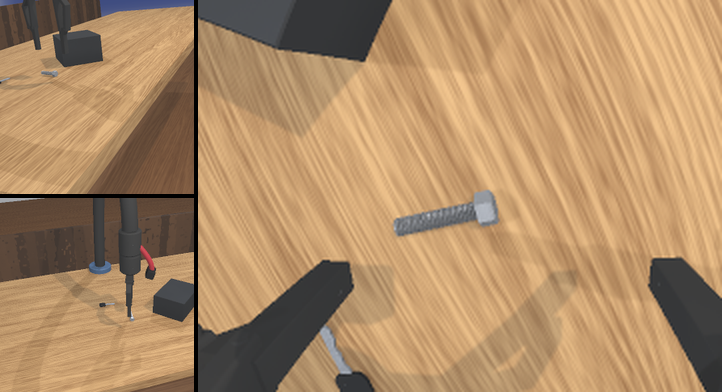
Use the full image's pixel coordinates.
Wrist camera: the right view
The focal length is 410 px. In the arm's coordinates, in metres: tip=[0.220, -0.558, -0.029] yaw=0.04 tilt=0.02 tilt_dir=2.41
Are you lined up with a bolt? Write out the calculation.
Bolt: pixel (449, 216)
Where the gripper would land: (509, 218)
Error right in the picture ~ -0.024 m
Error up in the picture ~ 0.004 m
Picture right, in the arm's axes = (cos(yaw), sin(yaw)) = (cos(0.04), sin(0.04)) = (0.999, 0.040)
Picture up, in the arm's axes = (-sin(yaw), cos(yaw)) = (-0.040, 0.999)
Move = error right * picture right + error up * picture up = -0.024 * (0.999, 0.040) + 0.004 * (-0.040, 0.999) = (-0.024, 0.003) m
Goal = tip + move = (0.220, -0.558) + (-0.024, 0.003) = (0.196, -0.555) m
Distance to move = sqrt((-0.024)**2 + 0.003**2) = 0.024 m
Lined up (within 0.02 m)? 0.024 >= 0.02, so no
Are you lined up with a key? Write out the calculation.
Key: pixel (349, 379)
Where the gripper would land: (509, 218)
Error right in the picture ~ -0.090 m
Error up in the picture ~ -0.088 m
Picture right, in the arm's axes = (cos(yaw), sin(yaw)) = (cos(0.04), sin(0.04)) = (0.999, 0.040)
Picture up, in the arm's axes = (-sin(yaw), cos(yaw)) = (-0.040, 0.999)
Move = error right * picture right + error up * picture up = -0.090 * (0.999, 0.040) + (-0.088) * (-0.040, 0.999) = (-0.086, -0.092) m
Goal = tip + move = (0.220, -0.558) + (-0.086, -0.092) = (0.134, -0.650) m
Distance to move = sqrt((-0.086)**2 + (-0.092)**2) = 0.126 m
Lined up (within 0.02 m)? 0.126 >= 0.02, so no
